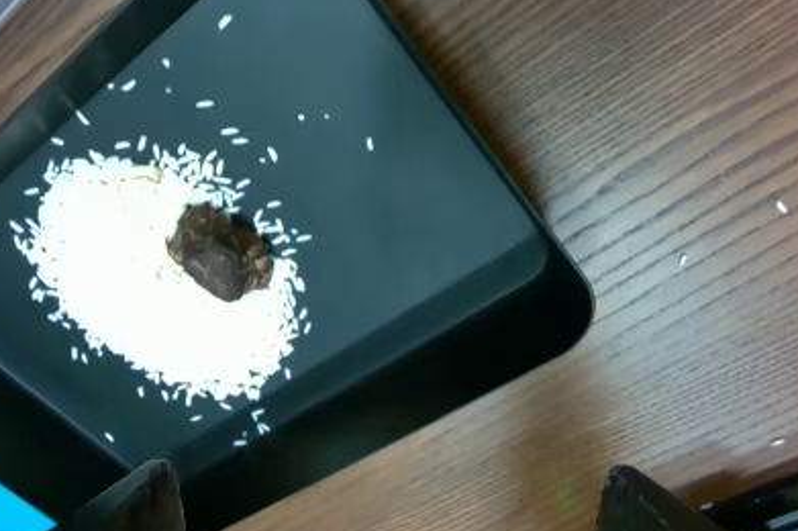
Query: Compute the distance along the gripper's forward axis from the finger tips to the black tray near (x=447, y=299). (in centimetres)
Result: The black tray near (x=447, y=299) is 18.3 centimetres ahead.
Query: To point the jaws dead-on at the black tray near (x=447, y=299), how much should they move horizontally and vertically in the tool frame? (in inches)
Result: Move 1.0 inches right and 2.6 inches down.
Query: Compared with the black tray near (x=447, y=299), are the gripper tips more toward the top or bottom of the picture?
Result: The gripper tips are nearer the bottom of the picture than the black tray near (x=447, y=299).
